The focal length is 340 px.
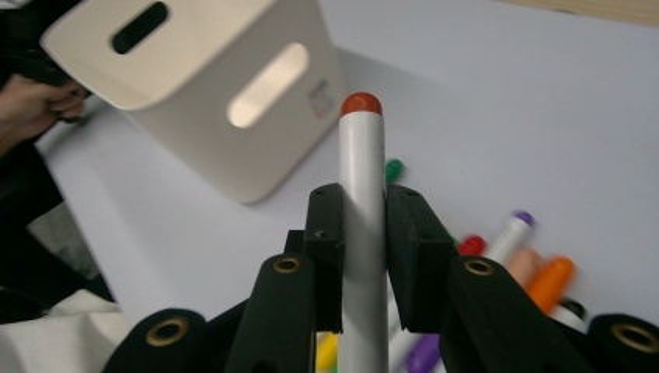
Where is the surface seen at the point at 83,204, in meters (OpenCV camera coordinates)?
(-0.308, 0.023, 0.421)

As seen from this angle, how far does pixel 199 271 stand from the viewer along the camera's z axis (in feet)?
1.030

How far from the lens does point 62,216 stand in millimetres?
1496

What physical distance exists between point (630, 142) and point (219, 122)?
12.00 inches

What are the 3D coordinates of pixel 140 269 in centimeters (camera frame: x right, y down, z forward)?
(-18.9, 8.4, 33.8)

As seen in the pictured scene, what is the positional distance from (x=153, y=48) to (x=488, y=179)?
0.409 metres

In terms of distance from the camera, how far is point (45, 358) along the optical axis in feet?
1.177

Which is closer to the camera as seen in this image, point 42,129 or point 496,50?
point 496,50

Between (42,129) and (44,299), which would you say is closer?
(42,129)

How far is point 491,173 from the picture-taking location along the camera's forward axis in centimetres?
27.3

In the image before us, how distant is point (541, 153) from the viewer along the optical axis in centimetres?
26.9

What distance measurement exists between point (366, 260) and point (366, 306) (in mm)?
12

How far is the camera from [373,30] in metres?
0.421

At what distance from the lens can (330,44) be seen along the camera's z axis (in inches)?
11.51

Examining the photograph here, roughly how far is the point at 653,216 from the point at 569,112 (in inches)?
3.94

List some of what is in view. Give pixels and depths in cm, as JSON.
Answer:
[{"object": "red marker", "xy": [361, 204], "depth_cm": 9.3}]

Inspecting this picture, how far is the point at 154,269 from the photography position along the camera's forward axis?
13.08 inches

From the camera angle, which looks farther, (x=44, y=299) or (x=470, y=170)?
(x=44, y=299)
